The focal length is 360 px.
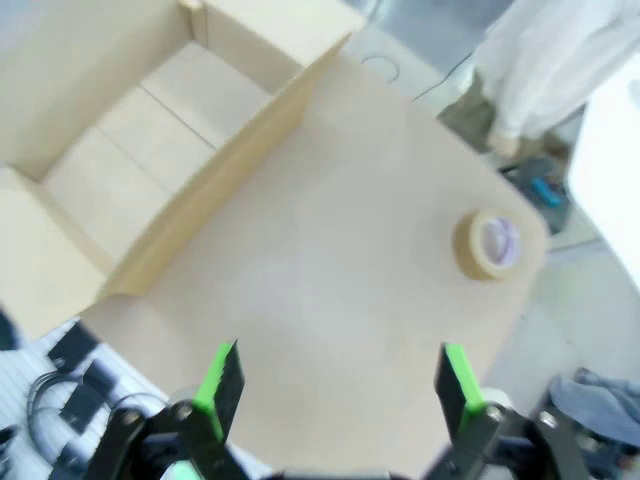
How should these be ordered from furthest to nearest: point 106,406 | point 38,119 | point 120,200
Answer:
point 106,406 → point 120,200 → point 38,119

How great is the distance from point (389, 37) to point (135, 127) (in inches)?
66.61

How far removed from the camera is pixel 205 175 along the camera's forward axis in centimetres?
32.9

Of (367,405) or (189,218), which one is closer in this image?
(189,218)

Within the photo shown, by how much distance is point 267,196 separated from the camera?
0.50m

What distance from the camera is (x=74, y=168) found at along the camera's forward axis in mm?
448

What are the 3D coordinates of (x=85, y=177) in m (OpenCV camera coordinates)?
(-0.349, -0.105, 0.450)

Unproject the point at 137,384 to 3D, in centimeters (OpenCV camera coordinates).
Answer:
(-32.7, 24.3, 55.5)

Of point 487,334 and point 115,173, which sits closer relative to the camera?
point 115,173

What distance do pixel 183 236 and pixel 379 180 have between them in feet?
0.97

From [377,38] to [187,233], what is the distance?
1722mm

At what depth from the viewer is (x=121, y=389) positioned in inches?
21.36

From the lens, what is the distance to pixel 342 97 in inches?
21.58

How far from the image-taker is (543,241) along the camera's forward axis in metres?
0.58

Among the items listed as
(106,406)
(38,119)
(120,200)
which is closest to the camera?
(38,119)

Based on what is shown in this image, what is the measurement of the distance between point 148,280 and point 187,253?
0.225ft

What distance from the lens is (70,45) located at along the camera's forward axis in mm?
321

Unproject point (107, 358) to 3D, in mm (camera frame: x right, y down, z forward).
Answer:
(-381, 197, 546)

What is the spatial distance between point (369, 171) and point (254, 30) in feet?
0.88

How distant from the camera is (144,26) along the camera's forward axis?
403mm

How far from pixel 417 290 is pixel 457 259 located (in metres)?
0.08

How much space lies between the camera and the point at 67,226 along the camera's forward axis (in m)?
0.38

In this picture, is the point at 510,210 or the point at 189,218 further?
the point at 510,210
